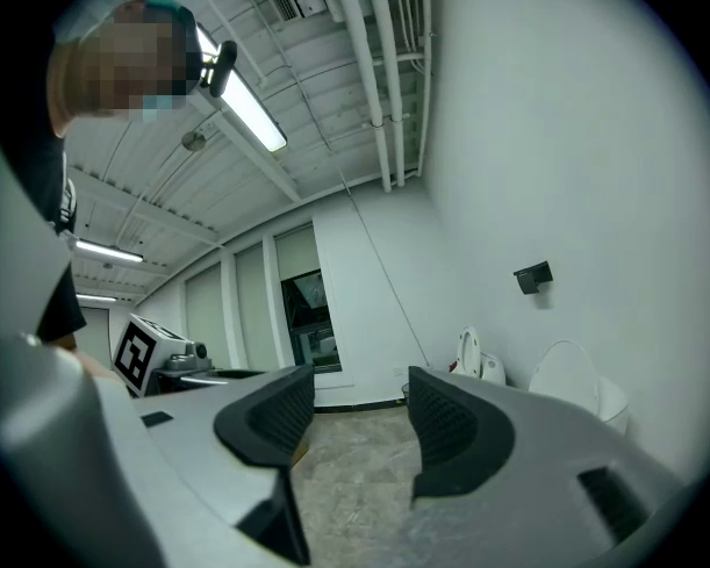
- Straight-line distance, the surface at (423, 170) to the surface at (238, 294)?
- 3.29 m
- Please verify whether the lens is less than 1 m from the surface at (378, 188). Return a boolean.
- false
- what's the real distance the surface at (378, 188) to the surface at (219, 263)
- 3.10 m
